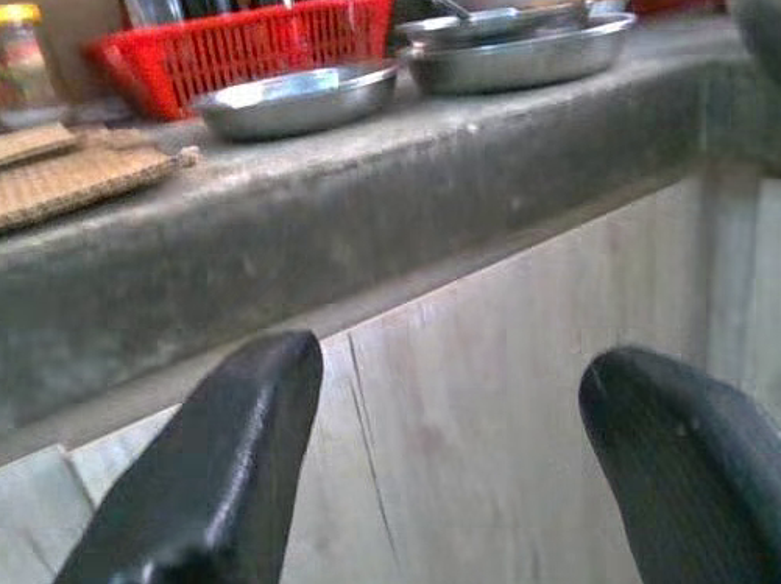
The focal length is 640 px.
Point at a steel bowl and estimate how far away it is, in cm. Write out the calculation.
Pixel: (304, 102)
Edge pixels: (206, 122), (392, 84)
Apparent size = sqrt((392 - 206)^2 + (122 - 84)^2) = 190 px
Real size ≈ 12.8 cm
Distance from the camera = focal length * real size / apparent size = 640 * 12.8 / 190 = 43.1 cm
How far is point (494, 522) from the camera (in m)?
0.483
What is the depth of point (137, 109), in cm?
65.1
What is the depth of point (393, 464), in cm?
40.9
